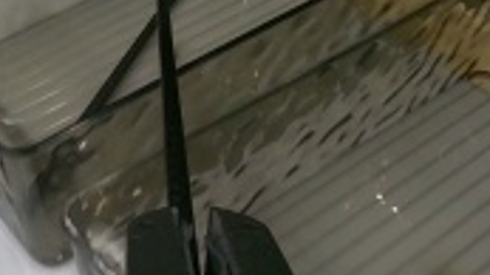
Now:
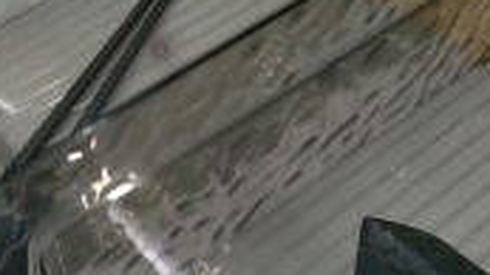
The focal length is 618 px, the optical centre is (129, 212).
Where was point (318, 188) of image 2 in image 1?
[314, 183]
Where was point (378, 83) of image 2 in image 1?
[372, 84]
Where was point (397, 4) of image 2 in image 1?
[389, 17]
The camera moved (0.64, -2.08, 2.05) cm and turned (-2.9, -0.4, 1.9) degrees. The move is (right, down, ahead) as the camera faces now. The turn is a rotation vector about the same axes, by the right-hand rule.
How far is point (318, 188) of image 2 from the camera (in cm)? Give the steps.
In image 1: (314, 183)
Lens distortion: small
Without the rotation = (314, 183) rotated by (2.9, 0.4, -1.9) degrees = (318, 145)
Parallax in y = 145 - 188 = -43 px
Pixels from centre = 145 - 212 = -67 px
Depth = (focal length * move down - pixels from centre * move ahead) / parallax = (618 * (-2.08) - (-67) * 2.05) / (-43) = (-1285.44 - (-137.35)) / (-43) = -1148.09 / (-43) = 26.7 cm
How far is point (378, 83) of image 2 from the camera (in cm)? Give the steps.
In image 1: (372, 84)
Lens distortion: small
Without the rotation = (372, 84) rotated by (2.9, 0.4, -1.9) degrees = (375, 42)
Parallax in y = 42 - 83 = -41 px
Pixels from centre = 42 - 212 = -170 px
Depth = (focal length * move down - pixels from centre * move ahead) / parallax = (618 * (-2.08) - (-170) * 2.05) / (-41) = (-1285.44 - (-348.5)) / (-41) = -936.94 / (-41) = 22.9 cm
